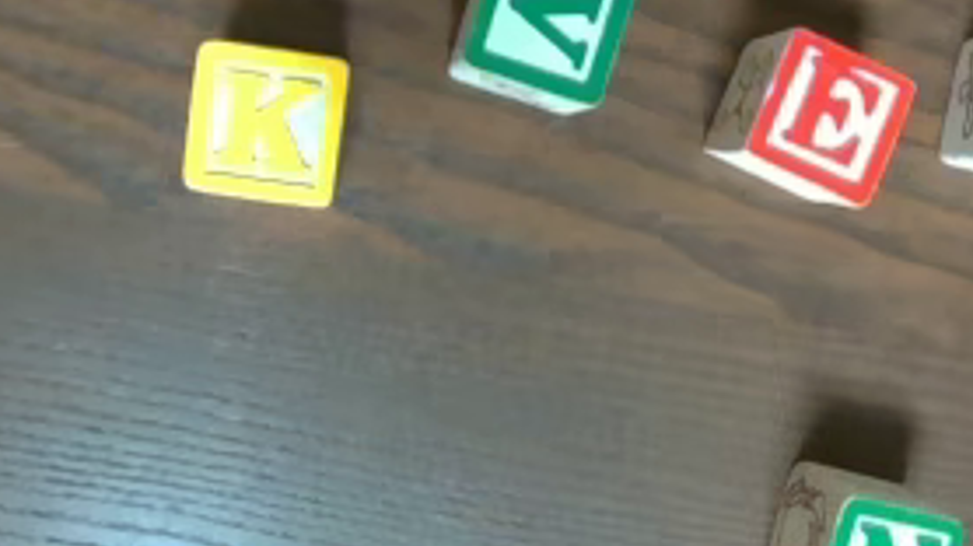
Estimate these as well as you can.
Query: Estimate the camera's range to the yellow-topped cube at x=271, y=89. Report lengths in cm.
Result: From where the picture was taken, the yellow-topped cube at x=271, y=89 is about 22.8 centimetres away.
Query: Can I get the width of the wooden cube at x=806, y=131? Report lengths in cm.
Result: The physical width of the wooden cube at x=806, y=131 comes out to 3.7 centimetres.
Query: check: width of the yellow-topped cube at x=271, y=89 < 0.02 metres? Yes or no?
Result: No.
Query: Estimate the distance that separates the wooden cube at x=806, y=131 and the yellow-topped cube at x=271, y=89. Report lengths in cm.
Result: The wooden cube at x=806, y=131 and the yellow-topped cube at x=271, y=89 are 11.2 centimetres apart.
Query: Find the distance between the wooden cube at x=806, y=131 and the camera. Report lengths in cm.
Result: From where the picture was taken, the wooden cube at x=806, y=131 is about 23.9 centimetres away.
